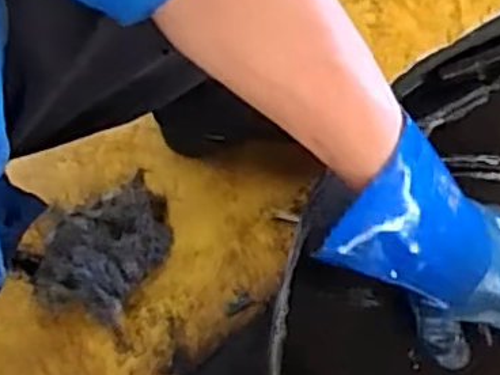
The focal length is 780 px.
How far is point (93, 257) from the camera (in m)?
0.92
